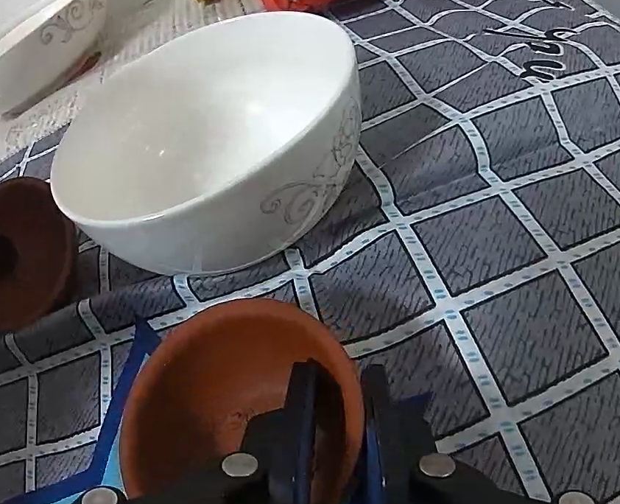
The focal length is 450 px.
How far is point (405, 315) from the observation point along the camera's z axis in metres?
0.141

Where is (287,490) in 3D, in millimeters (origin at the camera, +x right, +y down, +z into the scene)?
(-5, 43, 75)

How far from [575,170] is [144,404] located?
178mm

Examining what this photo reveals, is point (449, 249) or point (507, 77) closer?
point (449, 249)

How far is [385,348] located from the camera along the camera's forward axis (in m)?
0.137

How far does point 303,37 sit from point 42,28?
0.270 meters

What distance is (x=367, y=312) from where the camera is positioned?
0.146 m

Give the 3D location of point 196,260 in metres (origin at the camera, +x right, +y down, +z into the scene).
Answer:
(-0.035, 0.003, 0.138)

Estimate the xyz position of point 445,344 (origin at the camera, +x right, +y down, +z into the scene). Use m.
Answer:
(0.041, 0.028, 0.131)

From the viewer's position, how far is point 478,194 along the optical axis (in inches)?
6.40

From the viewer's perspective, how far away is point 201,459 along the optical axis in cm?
12.3

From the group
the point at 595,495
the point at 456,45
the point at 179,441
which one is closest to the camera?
the point at 595,495

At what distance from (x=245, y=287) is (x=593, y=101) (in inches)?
6.80

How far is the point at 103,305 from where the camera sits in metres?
0.167

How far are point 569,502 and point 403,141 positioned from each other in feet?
0.516

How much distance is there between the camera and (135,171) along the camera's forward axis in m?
0.182

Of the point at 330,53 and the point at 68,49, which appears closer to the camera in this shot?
the point at 330,53

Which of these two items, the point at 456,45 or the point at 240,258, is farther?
the point at 456,45

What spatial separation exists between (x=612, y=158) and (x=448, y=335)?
0.358 ft

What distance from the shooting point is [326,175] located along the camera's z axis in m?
0.136

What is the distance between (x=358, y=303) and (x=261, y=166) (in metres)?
0.059

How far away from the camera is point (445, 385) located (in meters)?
0.124

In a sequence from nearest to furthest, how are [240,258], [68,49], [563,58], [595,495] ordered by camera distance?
1. [595,495]
2. [240,258]
3. [563,58]
4. [68,49]
